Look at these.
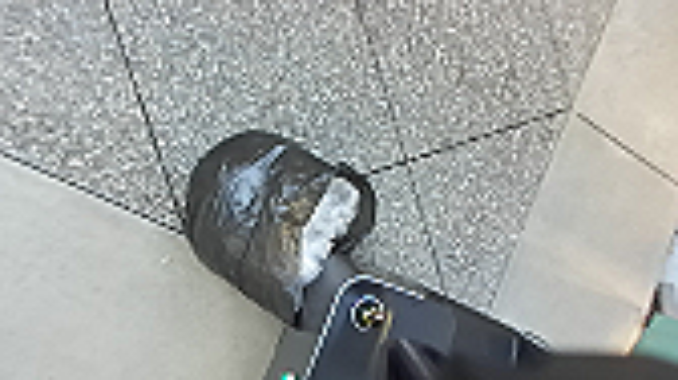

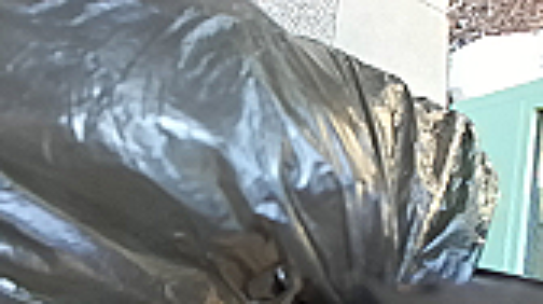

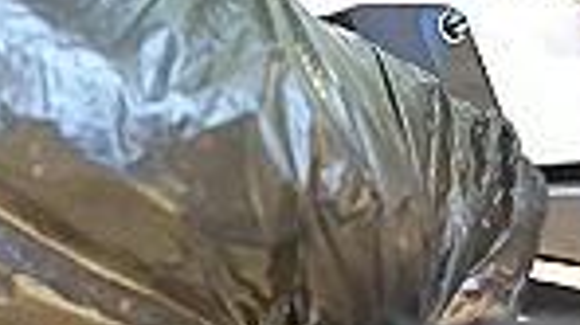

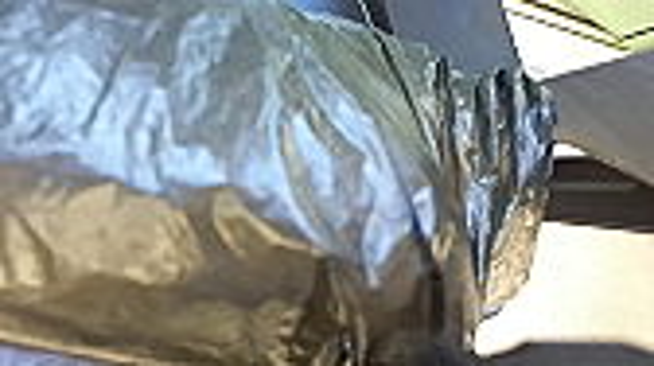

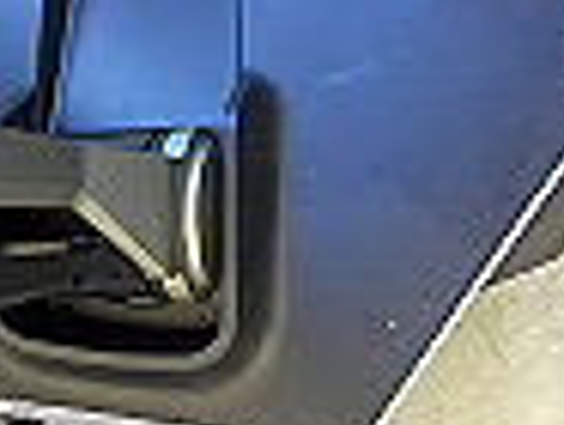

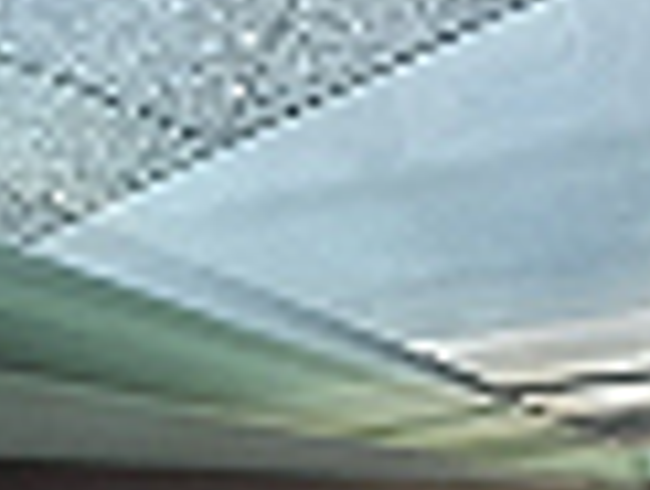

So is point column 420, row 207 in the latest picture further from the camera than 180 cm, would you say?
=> no
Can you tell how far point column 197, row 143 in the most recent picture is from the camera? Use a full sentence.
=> The image puts point column 197, row 143 in the most recent picture at a depth of 113.8 cm.
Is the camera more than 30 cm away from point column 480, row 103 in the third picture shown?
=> yes
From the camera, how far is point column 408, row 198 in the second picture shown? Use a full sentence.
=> Point column 408, row 198 in the second picture shown has a depth from the camera of 13.1 cm.
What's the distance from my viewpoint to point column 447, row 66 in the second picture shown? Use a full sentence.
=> The estimated depth of point column 447, row 66 in the second picture shown from the camera is 122.2 cm.
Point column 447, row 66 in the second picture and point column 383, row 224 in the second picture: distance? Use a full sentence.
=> In the real scene, point column 447, row 66 in the second picture and point column 383, row 224 in the second picture are separated by 135.4 cm, point to point.
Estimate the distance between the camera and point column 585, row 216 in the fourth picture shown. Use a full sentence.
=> Point column 585, row 216 in the fourth picture shown sits 15.5 cm from the camera.
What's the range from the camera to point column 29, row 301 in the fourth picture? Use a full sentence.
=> The scene depth at point column 29, row 301 in the fourth picture is 10.4 cm.
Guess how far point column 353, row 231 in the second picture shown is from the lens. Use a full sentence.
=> The camera sees point column 353, row 231 in the second picture shown at a depth of 12.2 cm.
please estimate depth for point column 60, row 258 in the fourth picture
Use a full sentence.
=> The depth of point column 60, row 258 in the fourth picture is 10.4 cm.
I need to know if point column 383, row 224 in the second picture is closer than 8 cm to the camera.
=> no
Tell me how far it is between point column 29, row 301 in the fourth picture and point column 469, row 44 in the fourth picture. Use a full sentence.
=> Point column 29, row 301 in the fourth picture and point column 469, row 44 in the fourth picture are 57.0 cm apart.
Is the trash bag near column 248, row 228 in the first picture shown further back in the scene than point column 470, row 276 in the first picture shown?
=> no
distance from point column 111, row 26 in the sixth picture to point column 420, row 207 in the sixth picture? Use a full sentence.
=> Going straight from point column 111, row 26 in the sixth picture to point column 420, row 207 in the sixth picture covers 44.4 cm.
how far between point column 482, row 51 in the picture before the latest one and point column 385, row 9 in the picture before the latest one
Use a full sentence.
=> Point column 482, row 51 in the picture before the latest one and point column 385, row 9 in the picture before the latest one are 7.3 cm apart.
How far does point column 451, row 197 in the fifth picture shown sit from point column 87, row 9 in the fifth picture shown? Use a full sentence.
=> Going straight from point column 87, row 9 in the fifth picture shown to point column 451, row 197 in the fifth picture shown covers 36.9 cm.
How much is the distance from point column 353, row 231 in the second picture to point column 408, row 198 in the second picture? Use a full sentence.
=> The vector from point column 353, row 231 in the second picture to point column 408, row 198 in the second picture has a length of 3.1 cm.
